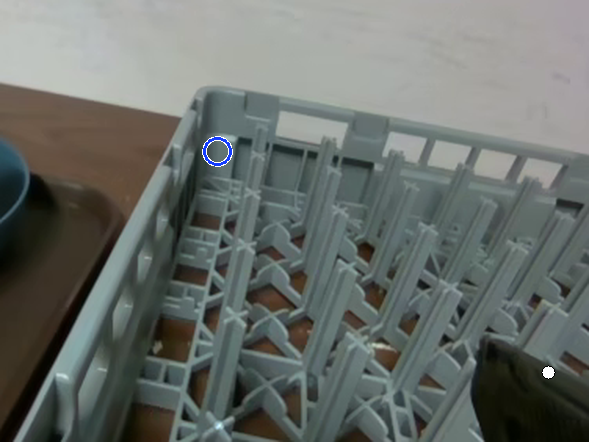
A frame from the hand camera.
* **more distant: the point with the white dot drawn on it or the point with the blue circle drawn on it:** the point with the blue circle drawn on it
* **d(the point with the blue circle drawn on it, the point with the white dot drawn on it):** 37.7cm
